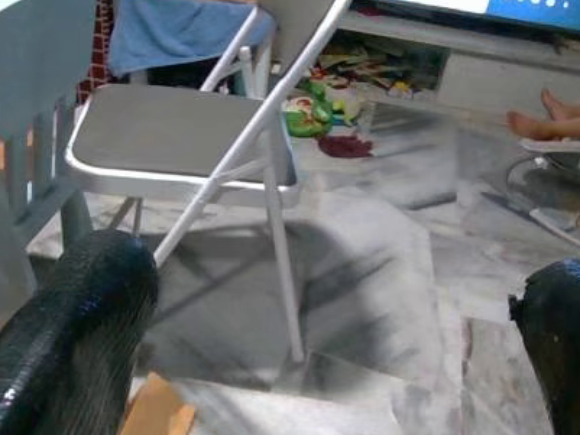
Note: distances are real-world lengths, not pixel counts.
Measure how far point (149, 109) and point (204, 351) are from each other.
I get 18.1 inches.
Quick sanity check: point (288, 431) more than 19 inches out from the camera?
yes
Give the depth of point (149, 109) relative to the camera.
Somewhere near 41.2 inches.
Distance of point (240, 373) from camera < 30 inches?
no
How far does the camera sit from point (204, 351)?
Looks like 43.1 inches.
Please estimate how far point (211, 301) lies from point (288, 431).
Somewhere around 13.8 inches.
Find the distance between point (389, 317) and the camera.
Point (389, 317) sits about 49.3 inches away.
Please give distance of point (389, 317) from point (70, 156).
The distance is about 28.8 inches.
